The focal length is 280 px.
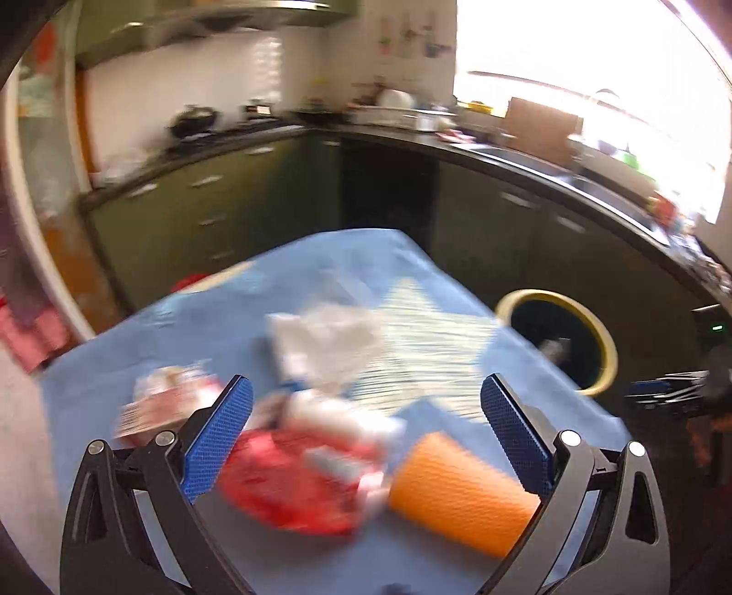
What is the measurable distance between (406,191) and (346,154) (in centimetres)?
39.8

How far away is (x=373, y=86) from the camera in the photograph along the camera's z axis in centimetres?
139.7

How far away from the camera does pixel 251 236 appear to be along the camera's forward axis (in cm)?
150.0

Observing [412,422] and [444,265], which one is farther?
[444,265]

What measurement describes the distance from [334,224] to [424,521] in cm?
157.8

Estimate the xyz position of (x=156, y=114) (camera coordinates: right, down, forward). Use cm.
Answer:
(-125.8, -113.5, 106.7)

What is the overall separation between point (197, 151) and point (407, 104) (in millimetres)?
1107

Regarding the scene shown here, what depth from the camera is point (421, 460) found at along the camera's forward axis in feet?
0.615

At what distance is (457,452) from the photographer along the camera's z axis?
191mm

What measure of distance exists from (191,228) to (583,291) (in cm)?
168.4

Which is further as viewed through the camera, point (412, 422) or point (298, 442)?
point (412, 422)

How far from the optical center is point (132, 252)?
104.5 cm

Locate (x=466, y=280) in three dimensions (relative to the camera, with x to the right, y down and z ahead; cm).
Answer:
(39.5, -8.1, 103.3)

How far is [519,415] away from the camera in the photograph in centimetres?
7.9

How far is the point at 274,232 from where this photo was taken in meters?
1.590

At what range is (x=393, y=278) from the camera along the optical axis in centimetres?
39.1

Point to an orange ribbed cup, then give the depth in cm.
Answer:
(457, 494), 16.3 cm

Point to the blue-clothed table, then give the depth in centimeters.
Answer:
(137,343), 27.4 centimeters

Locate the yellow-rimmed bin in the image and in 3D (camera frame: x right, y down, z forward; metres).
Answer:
(545,295), at (0.343, -0.011, 0.453)

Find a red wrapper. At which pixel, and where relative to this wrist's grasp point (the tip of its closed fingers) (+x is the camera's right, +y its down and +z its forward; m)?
[297, 485], offset (-0.042, 0.082, 0.017)

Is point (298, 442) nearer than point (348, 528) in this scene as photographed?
No
